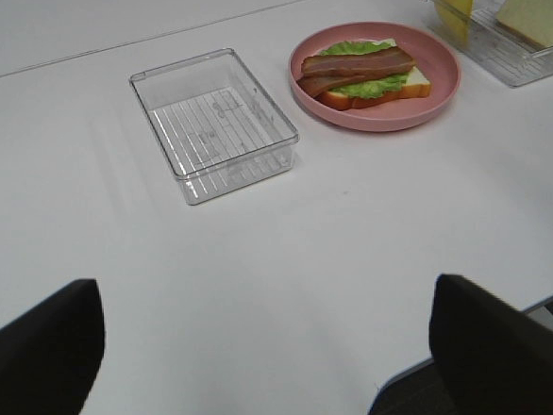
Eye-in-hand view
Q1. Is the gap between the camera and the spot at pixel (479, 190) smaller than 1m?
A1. yep

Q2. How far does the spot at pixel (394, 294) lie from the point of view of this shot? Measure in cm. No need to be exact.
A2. about 41cm

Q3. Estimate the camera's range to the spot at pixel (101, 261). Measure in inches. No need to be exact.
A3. about 17in

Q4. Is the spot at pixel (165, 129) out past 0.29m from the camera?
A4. yep

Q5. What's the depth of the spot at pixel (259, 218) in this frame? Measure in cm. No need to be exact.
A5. about 46cm

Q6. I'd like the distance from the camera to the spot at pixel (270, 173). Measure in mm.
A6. about 496mm

